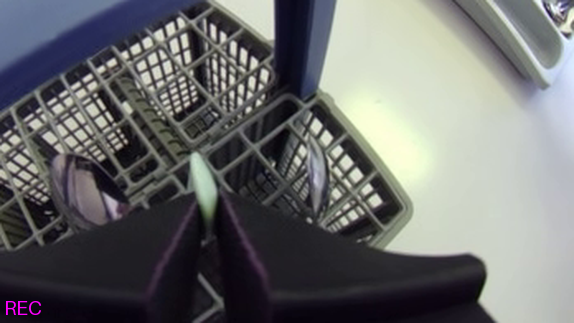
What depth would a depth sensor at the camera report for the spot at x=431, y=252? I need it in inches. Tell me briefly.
Close to 10.2 inches.
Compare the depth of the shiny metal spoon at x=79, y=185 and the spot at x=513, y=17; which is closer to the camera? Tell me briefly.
Looks like the shiny metal spoon at x=79, y=185.
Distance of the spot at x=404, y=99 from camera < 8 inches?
No
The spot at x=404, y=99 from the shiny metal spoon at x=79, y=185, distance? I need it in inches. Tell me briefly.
Straight line: 10.3 inches.
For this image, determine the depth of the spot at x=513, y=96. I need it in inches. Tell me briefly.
The depth is 12.6 inches.
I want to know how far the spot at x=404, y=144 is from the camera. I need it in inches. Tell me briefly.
I'd estimate 11.3 inches.
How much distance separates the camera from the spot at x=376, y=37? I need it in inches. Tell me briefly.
It's about 12.6 inches away.
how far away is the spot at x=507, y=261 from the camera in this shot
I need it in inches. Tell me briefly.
Around 10.4 inches.
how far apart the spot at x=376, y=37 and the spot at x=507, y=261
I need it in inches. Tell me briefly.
Roughly 8.9 inches.
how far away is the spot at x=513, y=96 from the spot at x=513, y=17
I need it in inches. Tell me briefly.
About 4.3 inches.
